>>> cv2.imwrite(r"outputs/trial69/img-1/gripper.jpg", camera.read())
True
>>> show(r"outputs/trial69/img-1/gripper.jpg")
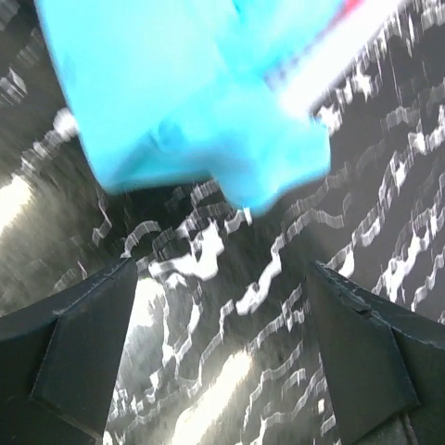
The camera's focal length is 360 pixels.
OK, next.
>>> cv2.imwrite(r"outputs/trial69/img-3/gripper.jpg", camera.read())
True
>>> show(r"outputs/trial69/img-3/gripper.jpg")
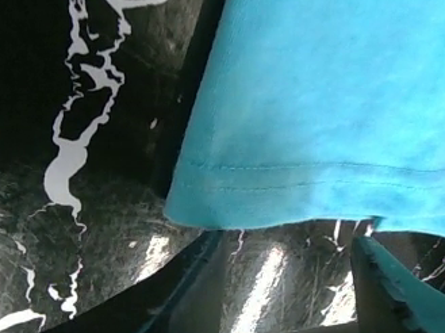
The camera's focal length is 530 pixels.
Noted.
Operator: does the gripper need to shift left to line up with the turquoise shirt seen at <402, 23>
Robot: Nope
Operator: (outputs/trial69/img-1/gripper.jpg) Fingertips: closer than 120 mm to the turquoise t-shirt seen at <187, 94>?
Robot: Yep
